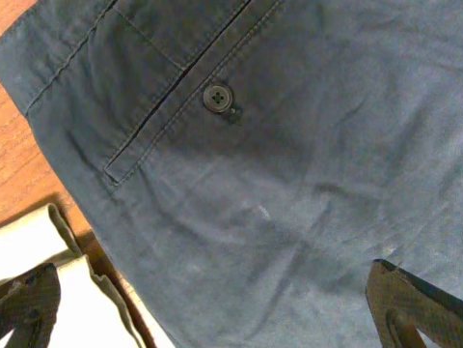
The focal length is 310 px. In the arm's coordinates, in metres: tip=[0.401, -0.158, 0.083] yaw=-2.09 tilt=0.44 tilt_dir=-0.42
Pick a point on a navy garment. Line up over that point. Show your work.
Navy garment: at (246, 214)
Going straight down, the gripper lands at: (217, 239)
Error right in the picture ≈ 0.015 m
Error up in the picture ≈ 0.013 m
Picture right, in the arm's axes = (cos(yaw), sin(yaw)) = (cos(-2.09), sin(-2.09)) = (-0.496, -0.868)
Picture up, in the arm's axes = (-sin(yaw), cos(yaw)) = (0.868, -0.496)
Move = error right · picture right + error up · picture up = 0.015 · (-0.496, -0.868) + 0.013 · (0.868, -0.496) = (0.004, -0.019) m
New position = tip + move = (0.401, -0.158) + (0.004, -0.019) = (0.405, -0.177) m
Distance to move = √(0.004² + (-0.019)²) = 0.019 m
Lined up before the move (within 0.02 m)? 0.019 < 0.02, so yes
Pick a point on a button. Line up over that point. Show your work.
Button: at (218, 95)
Going straight down, the gripper lands at: (217, 239)
Error right in the picture ≈ 0.000 m
Error up in the picture ≈ 0.076 m
Picture right, in the arm's axes = (cos(yaw), sin(yaw)) = (cos(-2.09), sin(-2.09)) = (-0.496, -0.868)
Picture up, in the arm's axes = (-sin(yaw), cos(yaw)) = (0.868, -0.496)
Move = error right · picture right + error up · picture up = 0.000 · (-0.496, -0.868) + 0.076 · (0.868, -0.496) = (0.066, -0.038) m
New position = tip + move = (0.401, -0.158) + (0.066, -0.038) = (0.467, -0.196) m
Distance to move = √(0.066² + (-0.038)²) = 0.076 m
Lined up before the move (within 0.02 m)? 0.076 ≥ 0.02, so no
